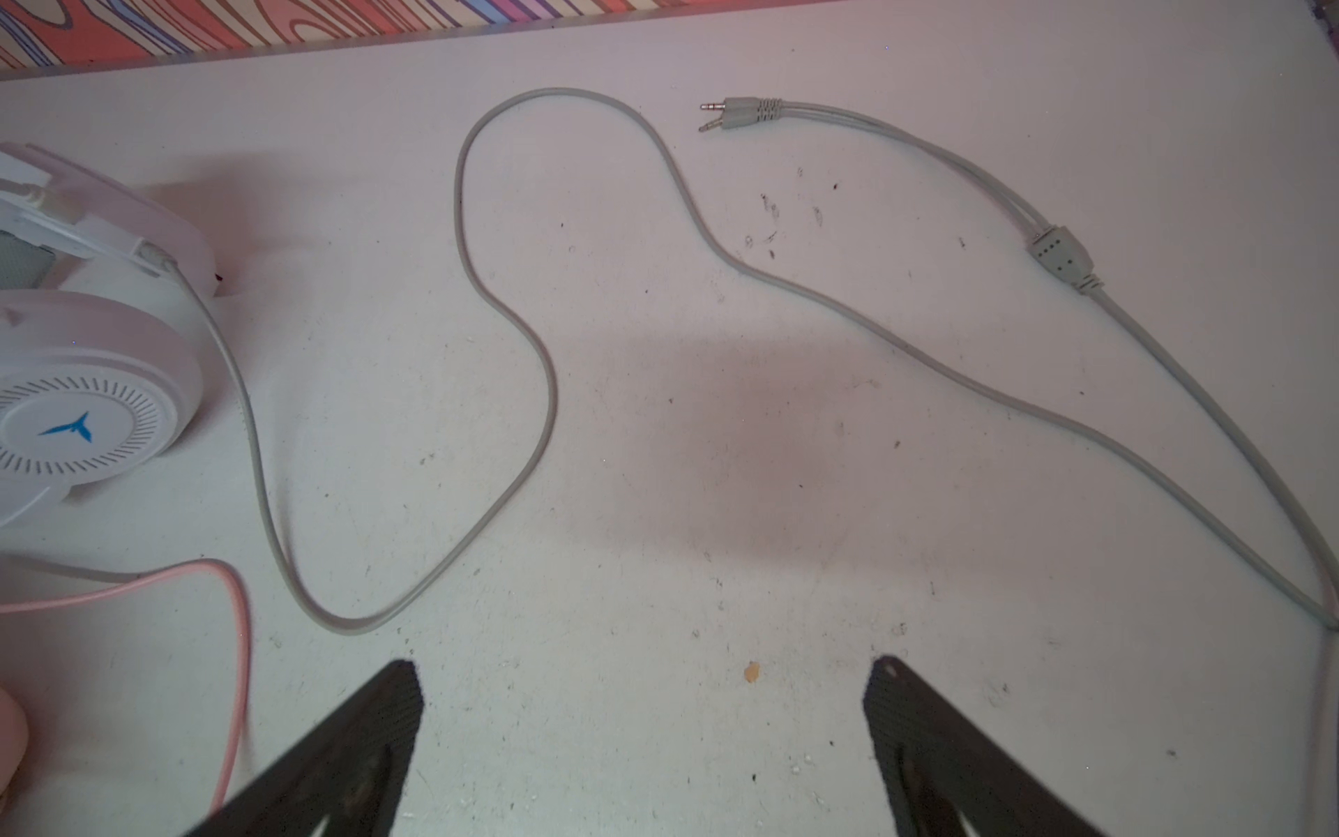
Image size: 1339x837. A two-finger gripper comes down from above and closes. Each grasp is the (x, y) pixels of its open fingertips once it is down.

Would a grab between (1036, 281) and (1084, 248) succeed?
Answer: Yes

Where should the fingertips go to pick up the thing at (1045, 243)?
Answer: [[1036, 285], [1090, 250]]

